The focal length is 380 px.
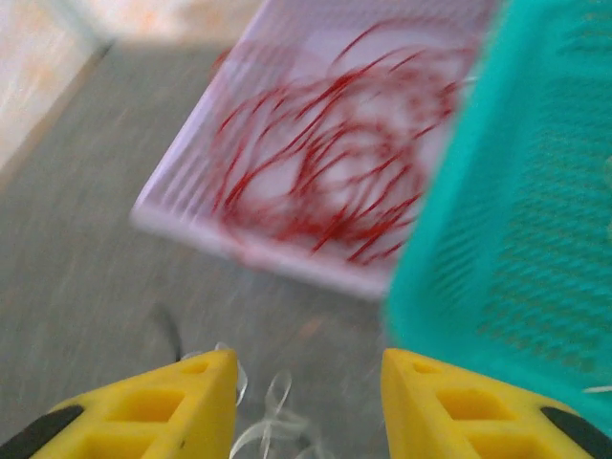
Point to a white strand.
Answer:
(273, 421)

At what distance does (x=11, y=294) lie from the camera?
443 mm

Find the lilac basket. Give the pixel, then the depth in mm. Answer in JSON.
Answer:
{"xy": [287, 163], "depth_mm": 395}

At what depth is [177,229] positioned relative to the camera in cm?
29.8

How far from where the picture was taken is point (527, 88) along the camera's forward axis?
30.8 centimetres

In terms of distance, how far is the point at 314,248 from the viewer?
0.337 m

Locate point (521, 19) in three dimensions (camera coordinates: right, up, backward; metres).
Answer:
(0.150, 0.146, -0.261)

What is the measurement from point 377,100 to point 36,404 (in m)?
0.457

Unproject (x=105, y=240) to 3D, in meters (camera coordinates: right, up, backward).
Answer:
(-0.239, -0.017, -0.435)

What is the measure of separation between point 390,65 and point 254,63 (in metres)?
0.148

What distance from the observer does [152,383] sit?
0.071 metres

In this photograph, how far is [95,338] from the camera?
376 mm

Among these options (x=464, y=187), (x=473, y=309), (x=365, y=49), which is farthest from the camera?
(x=365, y=49)

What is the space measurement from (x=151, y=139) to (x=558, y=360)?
49.6cm

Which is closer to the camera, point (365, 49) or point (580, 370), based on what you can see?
point (580, 370)

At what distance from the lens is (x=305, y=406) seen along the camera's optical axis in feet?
0.931

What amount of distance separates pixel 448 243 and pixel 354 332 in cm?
11.8

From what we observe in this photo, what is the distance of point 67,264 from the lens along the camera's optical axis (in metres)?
0.437

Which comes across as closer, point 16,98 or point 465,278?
point 465,278
